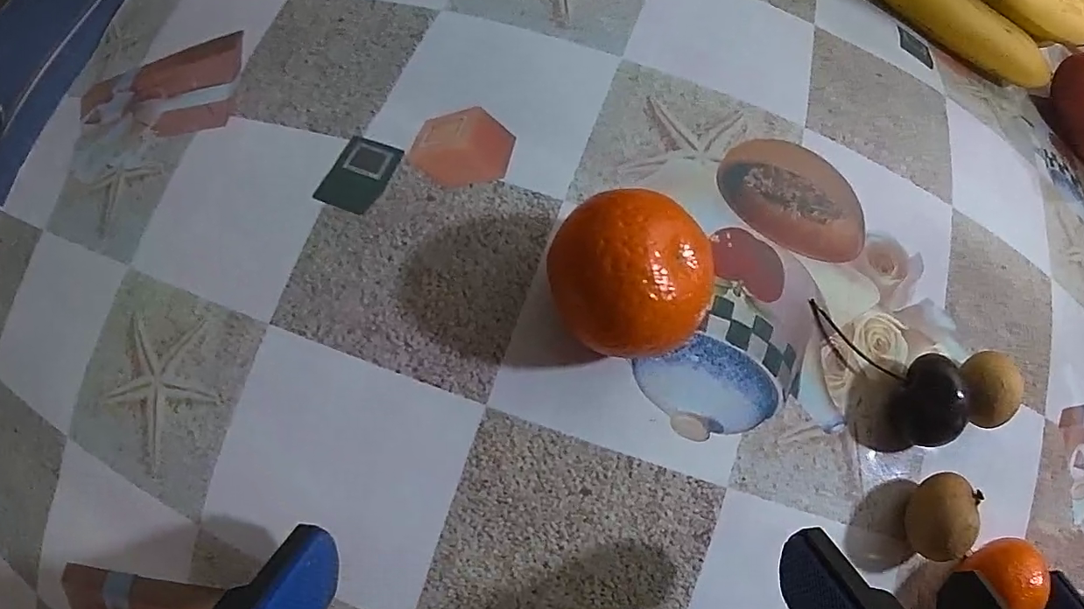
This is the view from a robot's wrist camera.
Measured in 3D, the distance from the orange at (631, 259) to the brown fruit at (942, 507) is 4.4 inches.
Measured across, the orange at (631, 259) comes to 1.5 inches.
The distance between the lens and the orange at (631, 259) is 4.3 inches.
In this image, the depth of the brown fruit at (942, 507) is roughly 4.6 inches.
